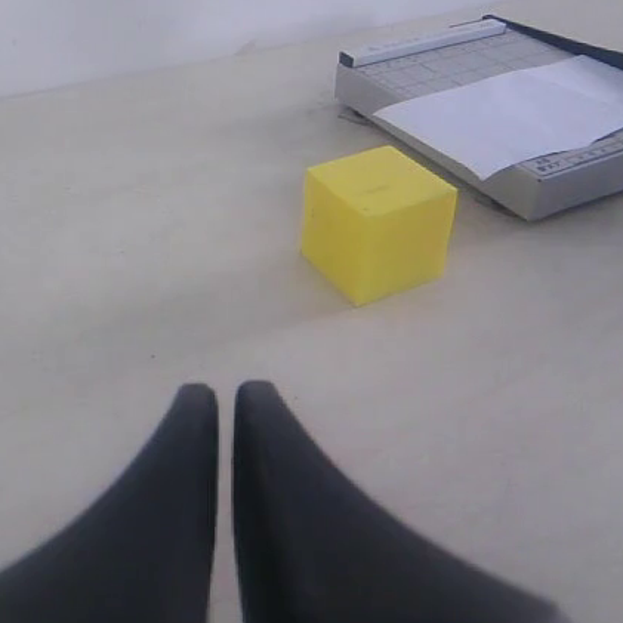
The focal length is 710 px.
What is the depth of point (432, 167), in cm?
52.2
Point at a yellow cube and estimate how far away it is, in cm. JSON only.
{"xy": [376, 212], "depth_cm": 36.9}
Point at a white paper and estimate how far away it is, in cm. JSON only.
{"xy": [505, 120], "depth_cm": 50.0}
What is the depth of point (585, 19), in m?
0.770
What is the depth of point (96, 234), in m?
0.462
